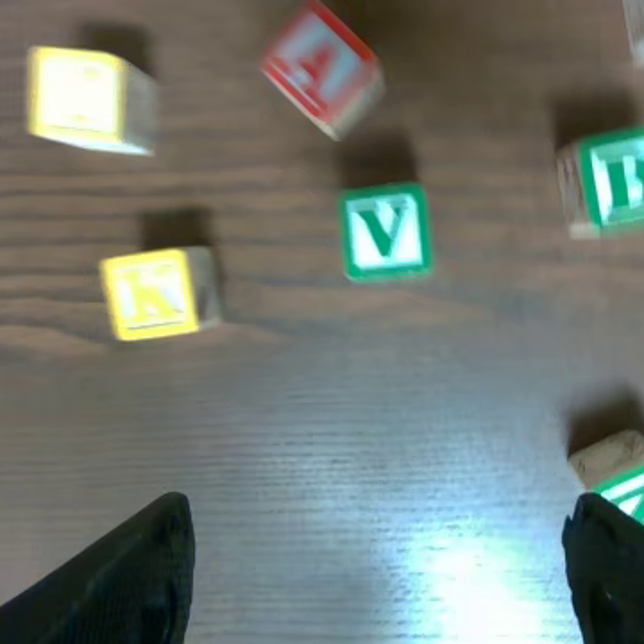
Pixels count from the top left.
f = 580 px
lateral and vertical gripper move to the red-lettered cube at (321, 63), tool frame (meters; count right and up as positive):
(-0.017, 0.065)
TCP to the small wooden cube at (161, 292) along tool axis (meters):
0.119
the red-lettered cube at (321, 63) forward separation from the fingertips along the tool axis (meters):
0.140
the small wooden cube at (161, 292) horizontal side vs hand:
left
